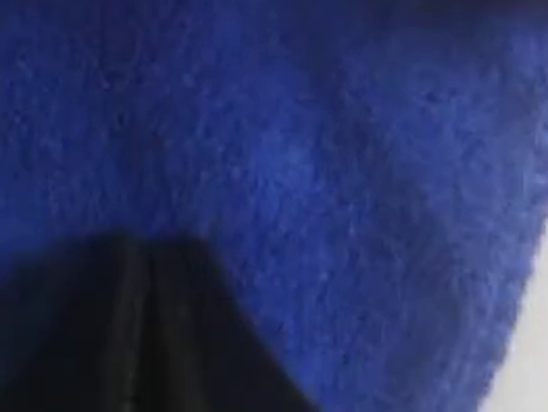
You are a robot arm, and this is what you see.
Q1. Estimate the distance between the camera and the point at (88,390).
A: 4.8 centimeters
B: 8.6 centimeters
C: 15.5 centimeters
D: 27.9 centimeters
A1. B

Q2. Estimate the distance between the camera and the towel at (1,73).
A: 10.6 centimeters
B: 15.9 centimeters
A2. A

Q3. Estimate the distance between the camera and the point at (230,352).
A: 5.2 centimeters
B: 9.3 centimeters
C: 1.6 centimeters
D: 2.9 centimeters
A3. B

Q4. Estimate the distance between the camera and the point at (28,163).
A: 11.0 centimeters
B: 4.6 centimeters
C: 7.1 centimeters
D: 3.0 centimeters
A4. A

